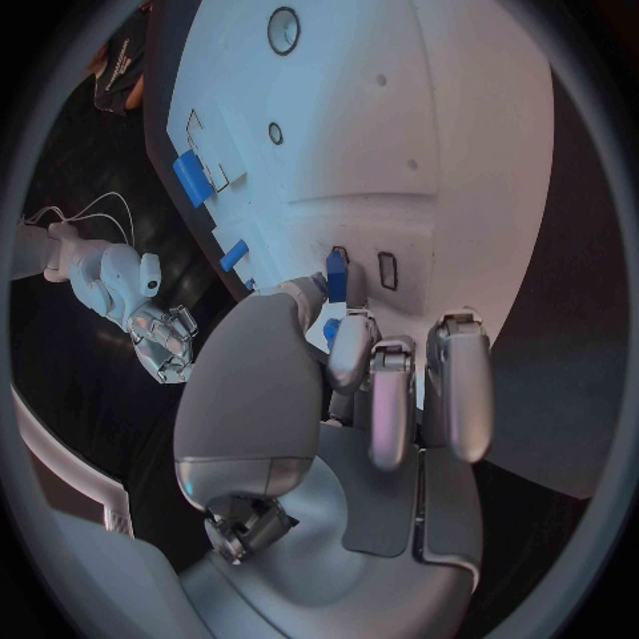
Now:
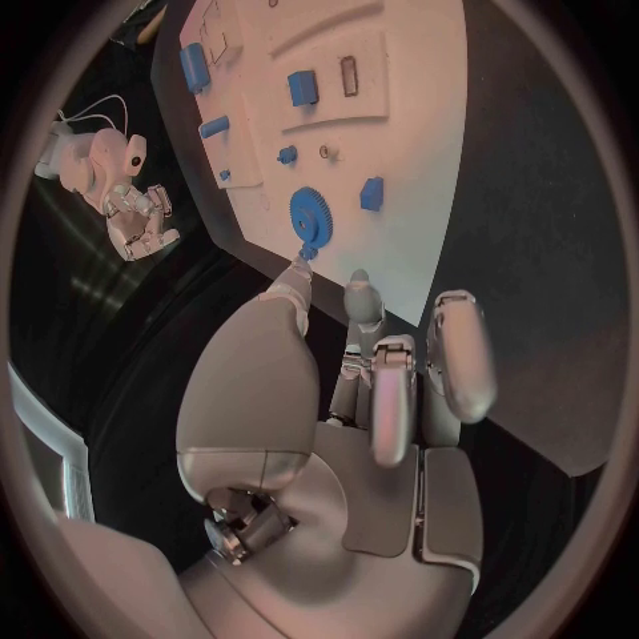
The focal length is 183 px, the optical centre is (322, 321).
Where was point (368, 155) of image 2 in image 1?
[402, 326]
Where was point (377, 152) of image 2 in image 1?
[412, 327]
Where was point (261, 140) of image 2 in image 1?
[284, 271]
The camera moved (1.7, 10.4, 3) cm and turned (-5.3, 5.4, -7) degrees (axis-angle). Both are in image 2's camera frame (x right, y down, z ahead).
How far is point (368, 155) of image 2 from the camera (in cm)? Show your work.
Same point in image 1: (402, 326)
Lens distortion: too large to triangulate
Depth by eye ≈ 12.1 cm
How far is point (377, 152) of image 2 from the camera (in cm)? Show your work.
Same point in image 1: (412, 327)
Lens distortion: too large to triangulate
Depth by eye ≈ 11.5 cm
